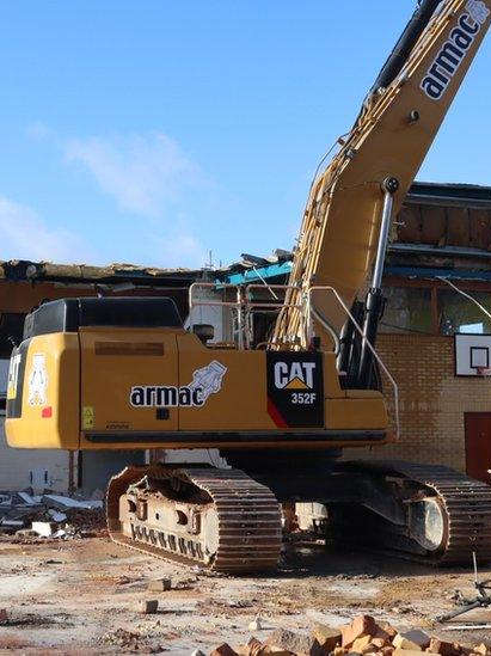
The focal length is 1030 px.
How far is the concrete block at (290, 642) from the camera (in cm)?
611.7
